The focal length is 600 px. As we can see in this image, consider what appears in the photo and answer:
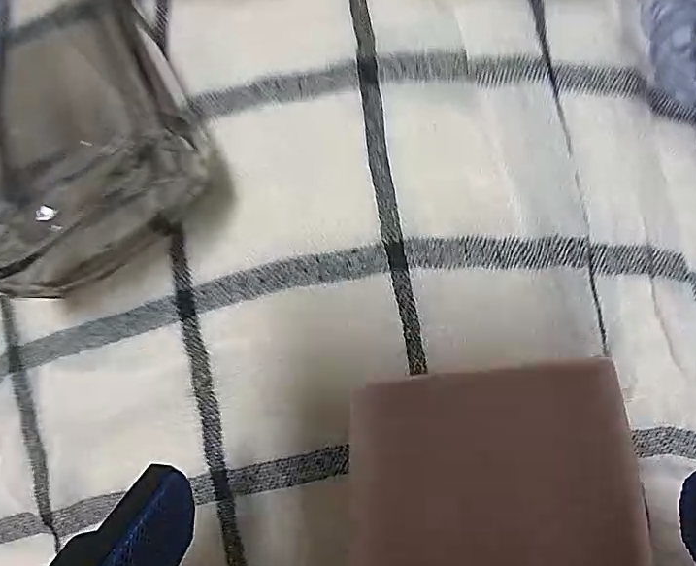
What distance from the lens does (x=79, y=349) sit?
0.17 metres

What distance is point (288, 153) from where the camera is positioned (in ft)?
0.54

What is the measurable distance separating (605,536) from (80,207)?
4.92 inches

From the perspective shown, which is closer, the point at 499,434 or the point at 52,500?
the point at 499,434

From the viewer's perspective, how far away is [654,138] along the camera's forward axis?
0.15m

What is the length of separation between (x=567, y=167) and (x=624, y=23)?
0.05 meters

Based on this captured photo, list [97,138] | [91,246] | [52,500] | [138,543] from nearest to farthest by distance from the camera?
[138,543] < [97,138] < [91,246] < [52,500]

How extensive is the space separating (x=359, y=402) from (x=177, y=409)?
71mm

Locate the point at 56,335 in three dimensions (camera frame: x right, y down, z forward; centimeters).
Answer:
(-8.9, 1.5, 16.6)

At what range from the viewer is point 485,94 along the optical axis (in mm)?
160

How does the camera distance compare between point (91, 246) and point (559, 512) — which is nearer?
point (559, 512)

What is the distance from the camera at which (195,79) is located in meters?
0.17

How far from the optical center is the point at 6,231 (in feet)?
0.38

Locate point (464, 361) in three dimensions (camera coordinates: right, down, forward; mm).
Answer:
(31, 21, 157)

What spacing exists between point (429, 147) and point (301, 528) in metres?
0.11

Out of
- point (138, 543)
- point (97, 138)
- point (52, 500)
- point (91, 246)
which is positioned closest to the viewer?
point (138, 543)

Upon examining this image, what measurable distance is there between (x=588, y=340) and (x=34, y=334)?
0.16 meters

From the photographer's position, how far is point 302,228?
163 mm

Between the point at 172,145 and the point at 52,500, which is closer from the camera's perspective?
the point at 172,145

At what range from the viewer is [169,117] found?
12.4 centimetres

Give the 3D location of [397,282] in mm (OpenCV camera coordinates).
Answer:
(13, 0, 160)

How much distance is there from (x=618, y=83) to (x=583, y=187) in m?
0.04

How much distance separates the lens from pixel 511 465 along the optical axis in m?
0.10
